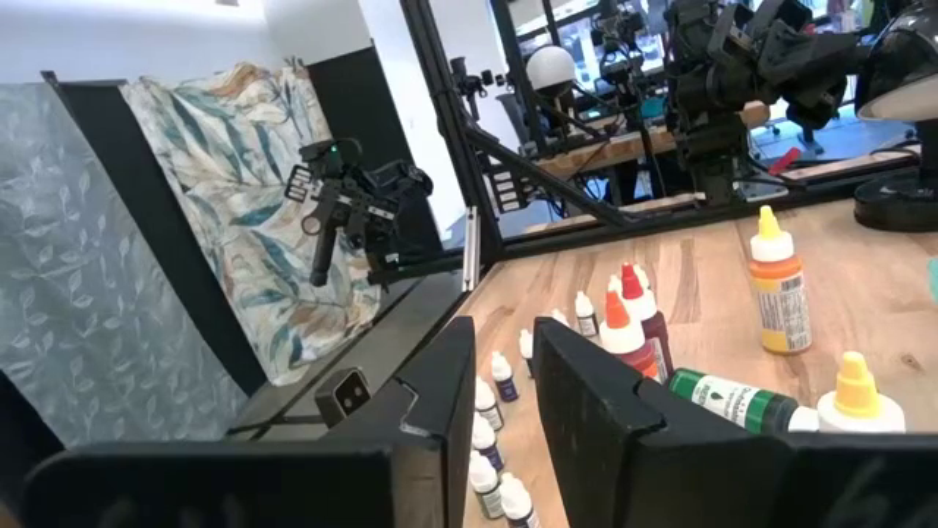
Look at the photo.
Query: Please find the distance between the orange-topped bottle at column 777, row 272 and the gripper's fingertips.
Result: Distance is 33.2 cm.
